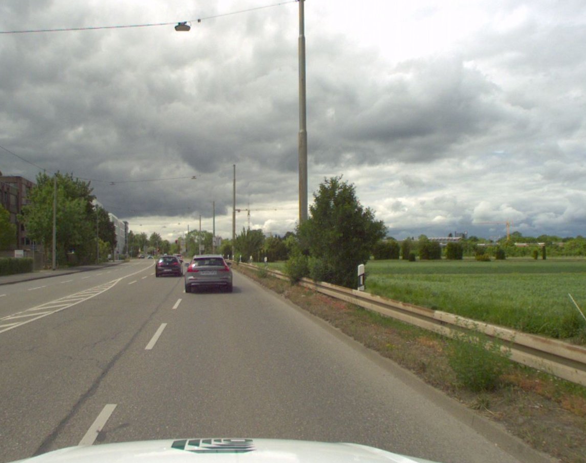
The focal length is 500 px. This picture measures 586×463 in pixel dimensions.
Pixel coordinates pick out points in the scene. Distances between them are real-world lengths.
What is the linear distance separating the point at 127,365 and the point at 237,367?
59.1 inches

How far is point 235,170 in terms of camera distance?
5205 centimetres

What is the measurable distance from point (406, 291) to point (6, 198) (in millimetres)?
69284

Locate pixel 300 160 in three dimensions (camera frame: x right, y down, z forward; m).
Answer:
(0.12, -2.48, 18.00)

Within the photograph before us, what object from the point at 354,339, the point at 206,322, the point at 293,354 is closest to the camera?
the point at 293,354

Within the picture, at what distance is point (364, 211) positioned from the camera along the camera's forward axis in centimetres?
1427

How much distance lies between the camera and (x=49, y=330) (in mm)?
9452

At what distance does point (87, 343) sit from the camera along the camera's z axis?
808 centimetres

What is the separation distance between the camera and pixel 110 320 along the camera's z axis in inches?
425

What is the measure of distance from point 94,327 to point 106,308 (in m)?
3.76

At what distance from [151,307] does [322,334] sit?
640 cm

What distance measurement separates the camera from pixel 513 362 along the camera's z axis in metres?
5.77

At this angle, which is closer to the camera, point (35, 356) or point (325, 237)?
point (35, 356)

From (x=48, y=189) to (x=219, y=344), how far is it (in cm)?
5914

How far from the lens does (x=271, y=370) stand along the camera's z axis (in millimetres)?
6448

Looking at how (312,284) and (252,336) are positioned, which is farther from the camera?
(312,284)

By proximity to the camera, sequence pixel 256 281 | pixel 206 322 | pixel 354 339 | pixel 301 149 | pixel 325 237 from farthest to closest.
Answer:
pixel 256 281
pixel 301 149
pixel 325 237
pixel 206 322
pixel 354 339

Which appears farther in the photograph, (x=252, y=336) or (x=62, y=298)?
(x=62, y=298)

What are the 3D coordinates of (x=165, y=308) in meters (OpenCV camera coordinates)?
(-3.63, 2.13, 13.53)

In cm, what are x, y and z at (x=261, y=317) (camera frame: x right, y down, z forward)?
(-80, 198, 1153)

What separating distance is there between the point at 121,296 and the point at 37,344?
9782 mm

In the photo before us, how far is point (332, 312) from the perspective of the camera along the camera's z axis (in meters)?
10.5

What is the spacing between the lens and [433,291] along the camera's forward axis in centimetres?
2579
